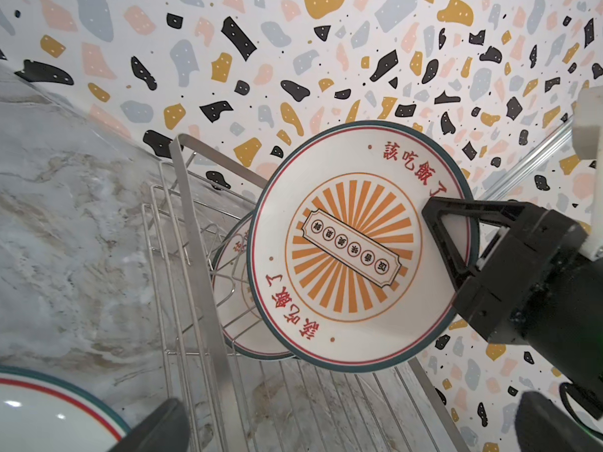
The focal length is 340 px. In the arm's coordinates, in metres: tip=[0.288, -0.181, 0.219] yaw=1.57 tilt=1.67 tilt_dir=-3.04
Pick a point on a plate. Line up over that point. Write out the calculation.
Plate: at (352, 288)
Where the gripper would land: below the picture
Offset right in the picture ≈ 0.034 m
Offset up in the picture ≈ 0.153 m
Picture right, in the arm's axes = (cos(yaw), sin(yaw)) = (cos(1.57), sin(1.57)) = (0.001, 1.000)
Picture up, in the arm's axes = (-sin(yaw), cos(yaw)) = (-1.000, 0.001)
Move = offset right × picture right + offset up × picture up = 0.034 × (0.001, 1.000) + 0.153 × (-1.000, 0.001) = (-0.153, 0.034) m
Target = tip + move = (0.288, -0.181) + (-0.153, 0.034) = (0.135, -0.147) m
Distance to move = √((-0.153)² + 0.034²) = 0.157 m
Lined up before moving (within 0.02 m)? 0.157 ≥ 0.02, so no
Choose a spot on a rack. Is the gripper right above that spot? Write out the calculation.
Rack: at (305, 436)
Where the gripper would land: below the picture
Offset right in the picture ≈ 0.142 m
Offset up in the picture ≈ 0.210 m
Picture right, in the arm's axes = (cos(yaw), sin(yaw)) = (cos(1.57), sin(1.57)) = (0.001, 1.000)
Picture up, in the arm's axes = (-sin(yaw), cos(yaw)) = (-1.000, 0.001)
Move = offset right × picture right + offset up × picture up = 0.142 × (0.001, 1.000) + 0.210 × (-1.000, 0.001) = (-0.210, 0.142) m
Target = tip + move = (0.288, -0.181) + (-0.210, 0.142) = (0.078, -0.039) m
Distance to move = √((-0.210)² + 0.142²) = 0.254 m
Lined up (within 0.02 m)? 0.254 ≥ 0.02, so no
